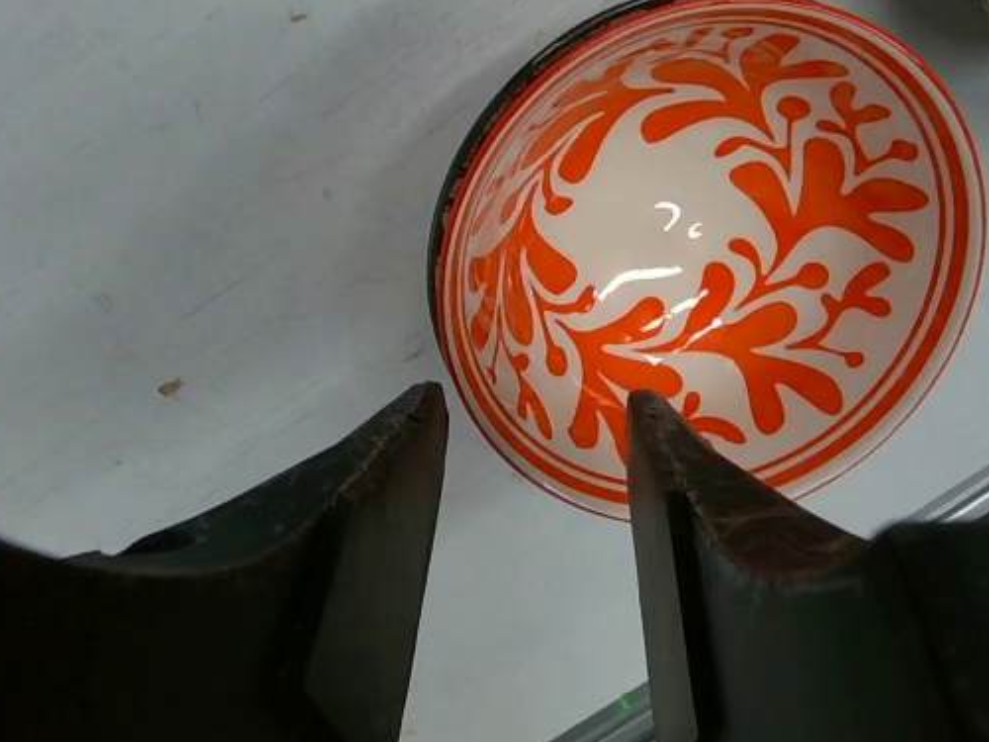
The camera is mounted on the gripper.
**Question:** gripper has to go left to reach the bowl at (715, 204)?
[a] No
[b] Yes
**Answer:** [a] No

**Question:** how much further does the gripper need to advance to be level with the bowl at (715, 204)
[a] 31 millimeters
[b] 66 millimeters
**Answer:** [b] 66 millimeters

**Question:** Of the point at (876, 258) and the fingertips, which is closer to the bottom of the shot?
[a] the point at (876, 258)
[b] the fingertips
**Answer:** [b] the fingertips

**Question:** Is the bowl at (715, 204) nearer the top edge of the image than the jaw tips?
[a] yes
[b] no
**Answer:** [a] yes

